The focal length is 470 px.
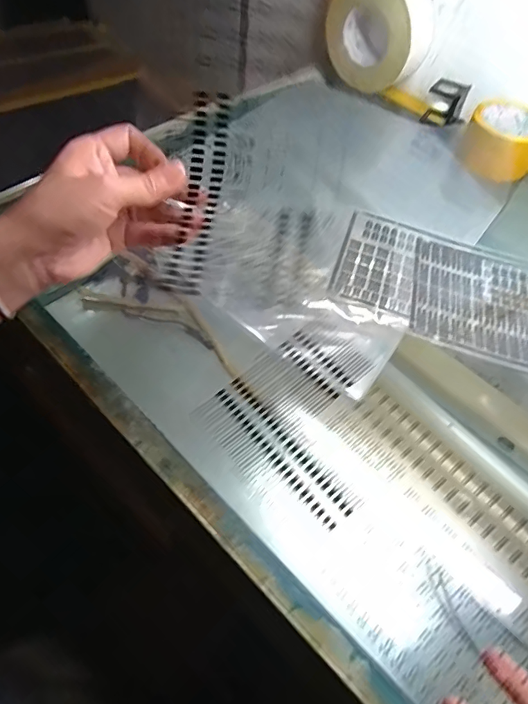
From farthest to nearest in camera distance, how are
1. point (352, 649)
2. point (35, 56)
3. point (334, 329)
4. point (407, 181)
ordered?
point (35, 56) > point (407, 181) > point (334, 329) > point (352, 649)

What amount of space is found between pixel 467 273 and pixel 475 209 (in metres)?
0.15

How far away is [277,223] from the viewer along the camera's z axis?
1.005ft

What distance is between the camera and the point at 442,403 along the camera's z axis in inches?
23.54

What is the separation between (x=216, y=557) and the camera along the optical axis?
0.61m

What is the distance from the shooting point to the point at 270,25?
90.9cm

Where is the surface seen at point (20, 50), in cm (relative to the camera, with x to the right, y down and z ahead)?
(-66.7, -82.8, 129.0)

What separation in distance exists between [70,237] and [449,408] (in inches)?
19.23

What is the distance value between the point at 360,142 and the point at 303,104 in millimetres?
107

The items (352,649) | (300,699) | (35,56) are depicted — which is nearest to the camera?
(352,649)

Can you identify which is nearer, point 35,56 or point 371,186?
point 371,186

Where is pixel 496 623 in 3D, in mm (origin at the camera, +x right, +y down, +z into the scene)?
(183, 213, 369)

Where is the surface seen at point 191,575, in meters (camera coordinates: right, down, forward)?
(-0.093, 0.284, 0.598)

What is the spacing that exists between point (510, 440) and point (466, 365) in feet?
0.38

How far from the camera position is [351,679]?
29.4cm

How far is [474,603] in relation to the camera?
1.236ft

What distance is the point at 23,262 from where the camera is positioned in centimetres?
28.5

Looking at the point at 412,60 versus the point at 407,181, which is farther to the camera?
the point at 407,181

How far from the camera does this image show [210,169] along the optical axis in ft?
1.05

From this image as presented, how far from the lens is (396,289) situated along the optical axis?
1.541 ft

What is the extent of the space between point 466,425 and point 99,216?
48.5 cm

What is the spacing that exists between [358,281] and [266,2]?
733 millimetres

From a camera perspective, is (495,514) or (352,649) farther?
(495,514)
